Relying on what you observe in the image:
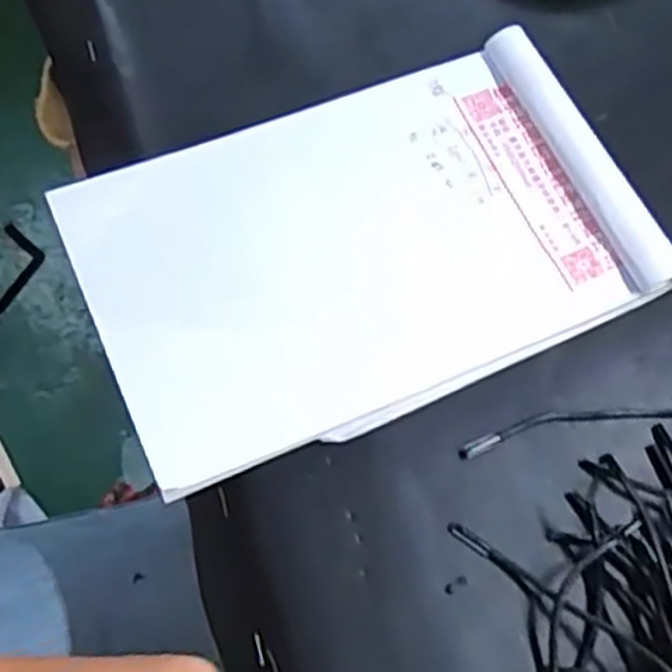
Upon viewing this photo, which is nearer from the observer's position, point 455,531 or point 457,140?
point 455,531

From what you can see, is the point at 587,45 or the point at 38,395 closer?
the point at 587,45

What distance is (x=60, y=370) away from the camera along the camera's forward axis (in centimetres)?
106.0

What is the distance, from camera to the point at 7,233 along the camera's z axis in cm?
112.9

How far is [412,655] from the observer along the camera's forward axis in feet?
0.976

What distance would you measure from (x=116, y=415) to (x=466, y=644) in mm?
797

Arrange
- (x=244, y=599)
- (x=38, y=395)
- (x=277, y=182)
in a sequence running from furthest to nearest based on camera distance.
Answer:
(x=38, y=395)
(x=277, y=182)
(x=244, y=599)

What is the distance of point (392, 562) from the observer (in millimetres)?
308

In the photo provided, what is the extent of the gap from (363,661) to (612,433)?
127 mm

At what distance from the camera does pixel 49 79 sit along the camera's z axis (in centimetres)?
44.1

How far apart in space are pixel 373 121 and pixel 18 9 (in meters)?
1.042

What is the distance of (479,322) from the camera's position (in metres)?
0.338

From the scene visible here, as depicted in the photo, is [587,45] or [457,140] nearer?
[457,140]

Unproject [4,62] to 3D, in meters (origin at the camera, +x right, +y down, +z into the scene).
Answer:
(-0.463, -0.383, 1.196)

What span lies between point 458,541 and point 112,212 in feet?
0.595

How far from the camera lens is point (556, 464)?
0.329m

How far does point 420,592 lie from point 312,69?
0.251 meters

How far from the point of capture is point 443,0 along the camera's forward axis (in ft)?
1.364

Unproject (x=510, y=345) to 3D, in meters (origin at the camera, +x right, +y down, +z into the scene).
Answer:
(0.067, 0.003, 0.336)

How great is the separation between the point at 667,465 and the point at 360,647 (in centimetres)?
13.4

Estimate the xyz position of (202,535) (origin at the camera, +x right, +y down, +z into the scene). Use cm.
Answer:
(-4.9, 7.2, 31.6)

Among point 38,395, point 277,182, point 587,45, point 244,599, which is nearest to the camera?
point 244,599

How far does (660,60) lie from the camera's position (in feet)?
1.364
